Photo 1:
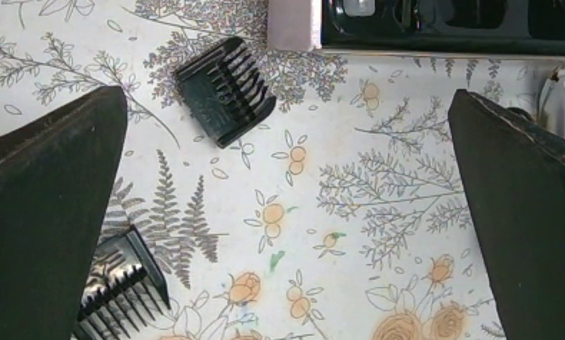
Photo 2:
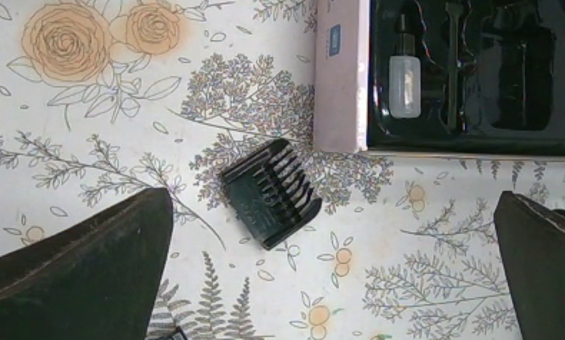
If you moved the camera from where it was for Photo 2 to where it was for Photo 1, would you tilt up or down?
down
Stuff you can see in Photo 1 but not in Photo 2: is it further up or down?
down
